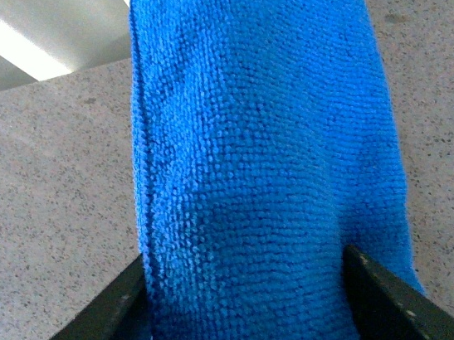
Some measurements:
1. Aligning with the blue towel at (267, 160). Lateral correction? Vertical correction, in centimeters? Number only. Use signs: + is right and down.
[0.3, -3.5]
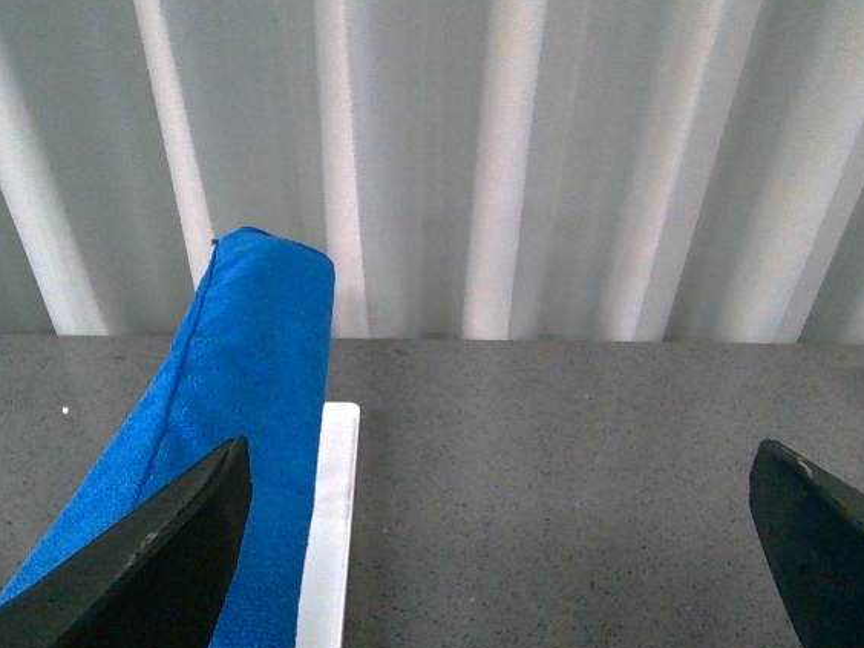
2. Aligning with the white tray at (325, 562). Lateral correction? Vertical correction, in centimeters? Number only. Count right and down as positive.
[-8.5, 26.9]
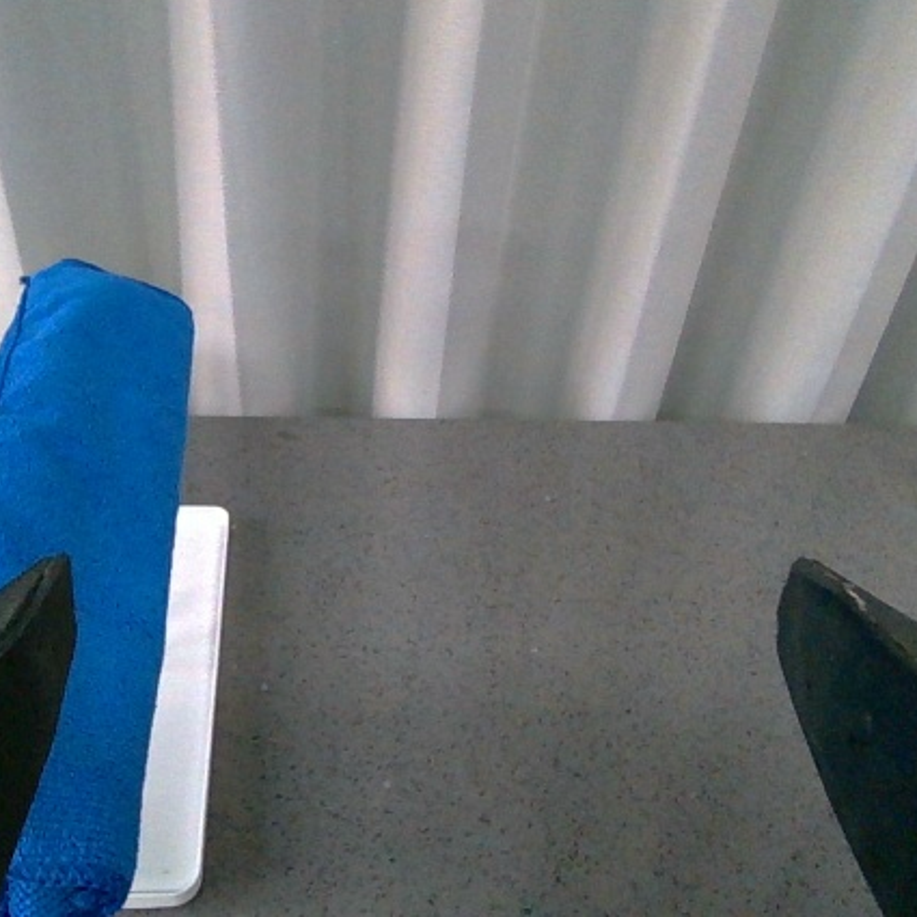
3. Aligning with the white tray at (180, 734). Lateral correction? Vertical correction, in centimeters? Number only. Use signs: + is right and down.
[-8.5, 27.0]
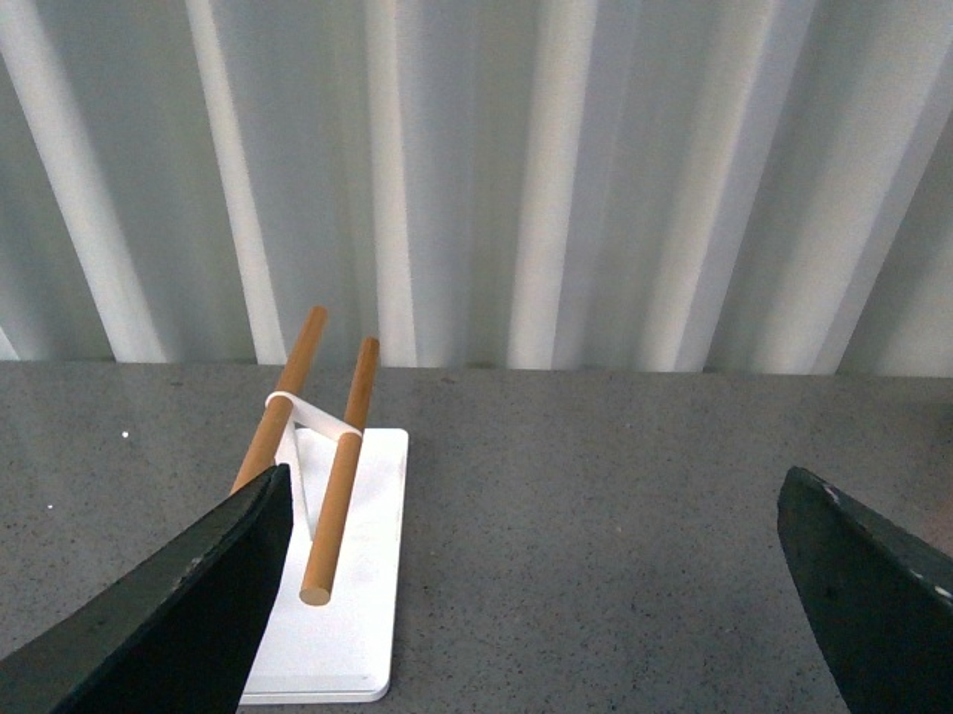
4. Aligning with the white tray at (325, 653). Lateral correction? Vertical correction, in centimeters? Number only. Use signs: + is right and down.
[-10.3, 27.2]
